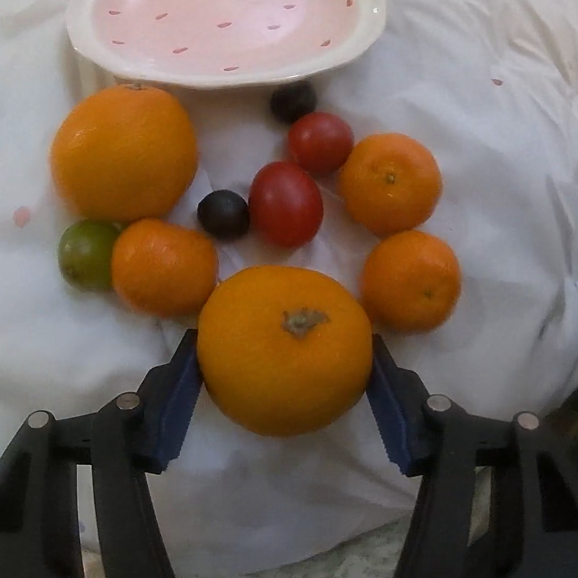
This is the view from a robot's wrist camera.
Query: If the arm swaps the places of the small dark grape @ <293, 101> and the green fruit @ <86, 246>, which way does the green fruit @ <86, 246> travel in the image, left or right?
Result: right
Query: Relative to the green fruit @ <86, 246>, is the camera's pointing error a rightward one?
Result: yes
